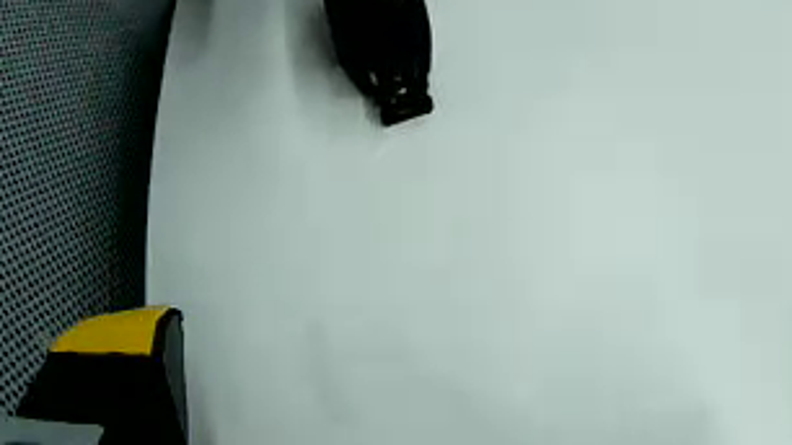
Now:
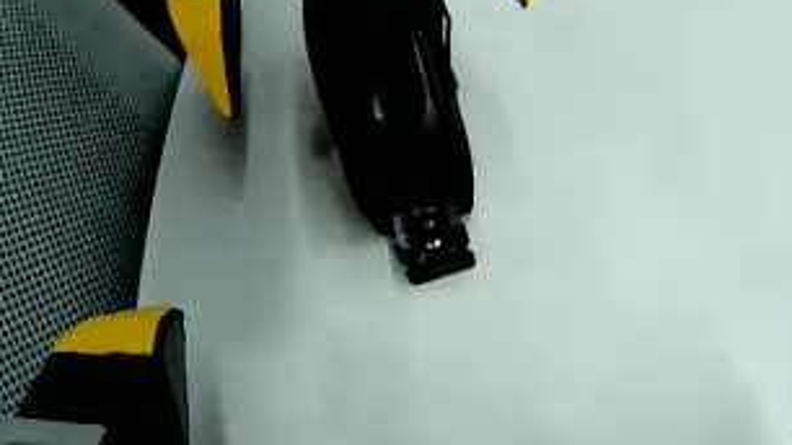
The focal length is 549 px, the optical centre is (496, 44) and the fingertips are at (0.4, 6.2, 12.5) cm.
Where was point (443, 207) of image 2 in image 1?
[408, 63]
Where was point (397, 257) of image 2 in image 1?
[372, 102]
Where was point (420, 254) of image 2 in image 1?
[391, 97]
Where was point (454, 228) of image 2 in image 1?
[416, 79]
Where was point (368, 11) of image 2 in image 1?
out of view
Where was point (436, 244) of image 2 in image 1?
[402, 91]
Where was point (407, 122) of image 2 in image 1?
out of view
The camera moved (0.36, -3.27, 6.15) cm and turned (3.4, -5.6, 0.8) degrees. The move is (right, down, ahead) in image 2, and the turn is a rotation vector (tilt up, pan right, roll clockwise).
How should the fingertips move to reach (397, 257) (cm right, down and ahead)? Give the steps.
Same point in image 1: (372, 102)
Lens distortion: too large to triangulate
Depth ≈ 18.3 cm
Right of the camera ≈ -3.5 cm
Down from the camera ≈ 7.6 cm
Offset = (right, down, depth) − fingertips = (-3.5, 7.6, 18.3) − (0.4, 6.2, 12.5) = (-3.9, 1.4, 5.8) cm
If I closed now, would that point be between the fingertips? no
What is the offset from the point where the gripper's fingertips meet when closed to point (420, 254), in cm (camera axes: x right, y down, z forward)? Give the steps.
Same point in image 1: (391, 97)
Lens distortion: too large to triangulate
Depth ≈ 17.4 cm
Right of the camera ≈ -2.6 cm
Down from the camera ≈ 7.1 cm
Offset = (right, down, depth) − fingertips = (-2.6, 7.1, 17.4) − (0.4, 6.2, 12.5) = (-3.0, 0.9, 4.9) cm
If I closed now, would that point be between the fingertips? no
